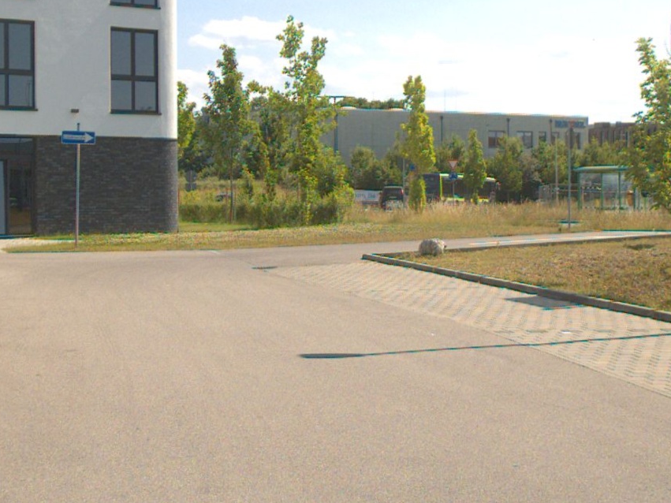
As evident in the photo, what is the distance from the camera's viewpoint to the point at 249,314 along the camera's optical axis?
15764 millimetres

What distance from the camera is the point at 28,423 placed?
8.00 m

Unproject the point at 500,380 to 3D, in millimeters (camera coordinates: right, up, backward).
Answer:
(1317, -979, -10343)

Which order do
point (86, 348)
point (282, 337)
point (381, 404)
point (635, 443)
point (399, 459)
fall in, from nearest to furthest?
point (399, 459)
point (635, 443)
point (381, 404)
point (86, 348)
point (282, 337)

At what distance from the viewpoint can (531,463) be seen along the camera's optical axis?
23.7 feet

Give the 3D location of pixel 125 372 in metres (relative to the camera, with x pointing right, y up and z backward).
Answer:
(-1.72, -0.94, -10.48)

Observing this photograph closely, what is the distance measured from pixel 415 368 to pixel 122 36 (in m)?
30.1

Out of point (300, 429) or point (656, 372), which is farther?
point (656, 372)

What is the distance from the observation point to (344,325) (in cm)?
1455

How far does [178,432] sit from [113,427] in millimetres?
437

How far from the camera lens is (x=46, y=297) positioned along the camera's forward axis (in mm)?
17928

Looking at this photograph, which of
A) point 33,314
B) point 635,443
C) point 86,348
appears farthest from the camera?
point 33,314

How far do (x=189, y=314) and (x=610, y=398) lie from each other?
7274mm

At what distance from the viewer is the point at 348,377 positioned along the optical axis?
10457 mm

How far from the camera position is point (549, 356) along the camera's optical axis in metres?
12.0

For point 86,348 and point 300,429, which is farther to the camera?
point 86,348

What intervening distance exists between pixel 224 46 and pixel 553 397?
4130cm

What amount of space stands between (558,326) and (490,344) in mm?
2053

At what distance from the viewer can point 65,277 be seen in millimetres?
21943

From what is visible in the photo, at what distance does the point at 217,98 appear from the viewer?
161 ft

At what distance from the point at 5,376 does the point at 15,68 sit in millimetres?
28765

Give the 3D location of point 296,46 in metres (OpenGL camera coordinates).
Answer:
(-1.37, 6.72, -43.37)

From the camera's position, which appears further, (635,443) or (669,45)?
(669,45)
